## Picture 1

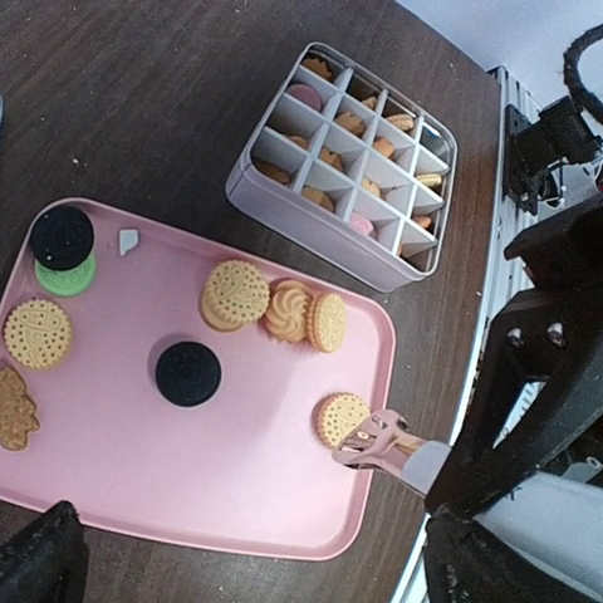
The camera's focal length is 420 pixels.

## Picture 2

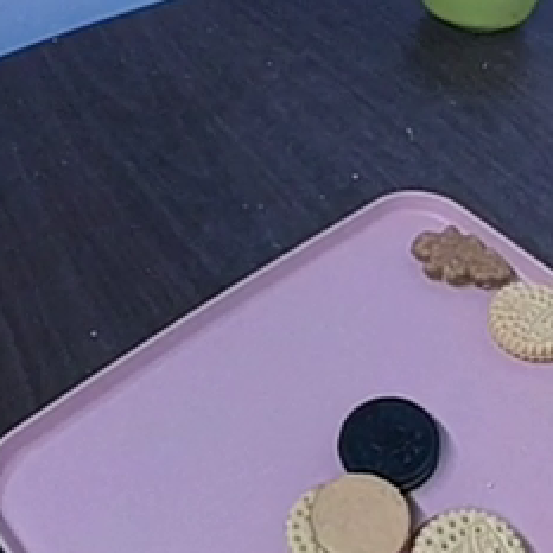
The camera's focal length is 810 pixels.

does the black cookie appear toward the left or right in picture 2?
right
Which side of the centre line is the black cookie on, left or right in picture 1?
left
